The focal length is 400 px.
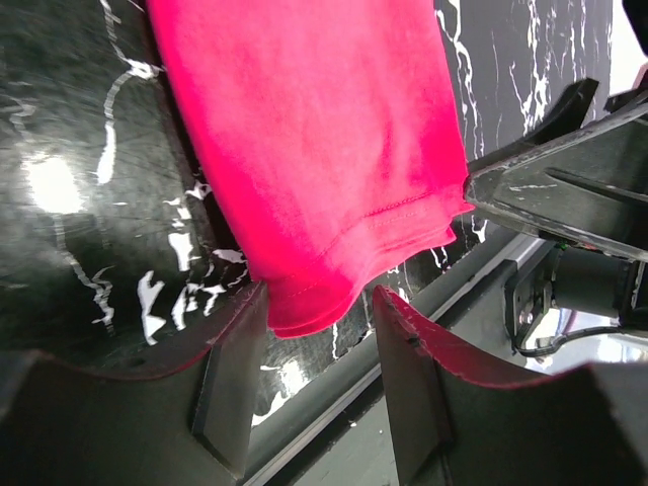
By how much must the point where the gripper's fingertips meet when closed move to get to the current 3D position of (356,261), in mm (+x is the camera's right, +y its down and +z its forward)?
(15, -13, 20)

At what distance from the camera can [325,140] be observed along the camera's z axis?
0.520 ft

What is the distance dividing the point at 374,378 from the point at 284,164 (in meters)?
0.154

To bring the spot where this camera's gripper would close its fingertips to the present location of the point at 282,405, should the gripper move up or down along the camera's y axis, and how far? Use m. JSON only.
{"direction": "down", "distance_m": 0.059}

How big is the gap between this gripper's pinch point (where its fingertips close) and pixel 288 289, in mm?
13

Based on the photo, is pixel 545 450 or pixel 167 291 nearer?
pixel 545 450

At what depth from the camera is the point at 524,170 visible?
17.2cm

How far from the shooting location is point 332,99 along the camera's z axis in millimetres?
160

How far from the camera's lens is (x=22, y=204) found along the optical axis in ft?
0.357

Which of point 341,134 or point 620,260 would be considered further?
point 620,260

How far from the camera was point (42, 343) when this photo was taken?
116 millimetres

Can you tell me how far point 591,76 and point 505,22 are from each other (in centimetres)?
23.9

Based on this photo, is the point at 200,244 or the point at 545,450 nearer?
the point at 545,450

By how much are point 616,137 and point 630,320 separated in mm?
244

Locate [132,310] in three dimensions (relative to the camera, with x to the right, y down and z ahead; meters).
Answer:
(-0.065, 0.021, 0.132)

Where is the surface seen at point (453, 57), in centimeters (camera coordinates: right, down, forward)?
(8.1, -12.0, 24.9)

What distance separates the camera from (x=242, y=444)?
0.354ft

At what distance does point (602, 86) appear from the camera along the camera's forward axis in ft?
1.600

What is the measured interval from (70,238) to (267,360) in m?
0.093

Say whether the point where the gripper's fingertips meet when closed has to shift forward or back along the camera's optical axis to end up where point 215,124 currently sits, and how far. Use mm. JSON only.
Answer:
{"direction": "back", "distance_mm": 19}

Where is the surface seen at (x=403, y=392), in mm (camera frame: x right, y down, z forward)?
(20, 37, 99)

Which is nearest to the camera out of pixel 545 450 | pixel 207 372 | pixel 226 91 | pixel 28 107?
pixel 545 450

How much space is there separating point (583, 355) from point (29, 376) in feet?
2.232

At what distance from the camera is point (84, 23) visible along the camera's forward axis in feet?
0.374

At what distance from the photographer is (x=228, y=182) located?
13.5 centimetres

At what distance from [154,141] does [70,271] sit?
0.161 feet

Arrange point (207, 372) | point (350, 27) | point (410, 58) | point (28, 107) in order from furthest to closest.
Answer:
point (410, 58), point (350, 27), point (28, 107), point (207, 372)
